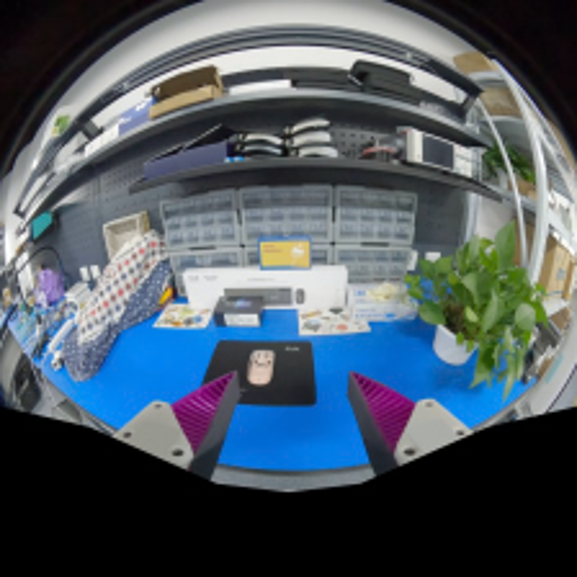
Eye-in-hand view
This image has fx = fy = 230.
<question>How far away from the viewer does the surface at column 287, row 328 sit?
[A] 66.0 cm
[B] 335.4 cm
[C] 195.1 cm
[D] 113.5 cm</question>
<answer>[A]</answer>
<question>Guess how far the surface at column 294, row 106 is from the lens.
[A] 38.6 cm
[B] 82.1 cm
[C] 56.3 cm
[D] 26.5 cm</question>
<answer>[C]</answer>
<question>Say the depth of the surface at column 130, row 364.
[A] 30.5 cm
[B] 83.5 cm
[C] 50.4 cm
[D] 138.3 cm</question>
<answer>[C]</answer>
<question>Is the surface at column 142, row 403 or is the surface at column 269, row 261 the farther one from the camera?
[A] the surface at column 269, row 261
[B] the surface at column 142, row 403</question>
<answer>[A]</answer>
